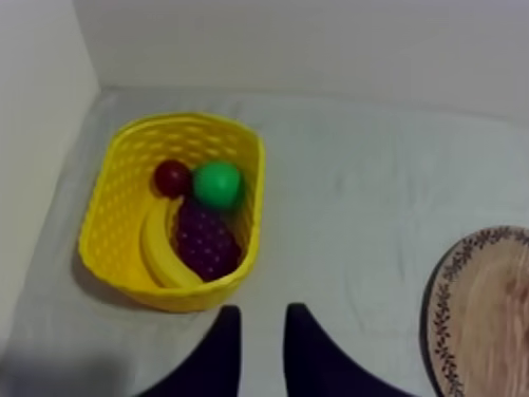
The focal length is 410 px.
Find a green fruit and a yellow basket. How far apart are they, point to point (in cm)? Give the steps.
Green fruit: pixel (218, 175), depth ~ 49.4 cm
Yellow basket: pixel (195, 138), depth ~ 51.4 cm
Gap across the image ~ 5.7 cm
Depth gap = 51.4 - 49.4 = 2.0 cm
Total distance = sqrt(gap across the image**2 + depth gap**2) = sqrt(5.7**2 + 2.0**2) = 6.0 cm
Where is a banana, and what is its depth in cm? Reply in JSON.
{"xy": [170, 270], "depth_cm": 46.4}
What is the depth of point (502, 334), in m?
0.443
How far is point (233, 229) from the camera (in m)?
0.493
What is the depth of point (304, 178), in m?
0.579
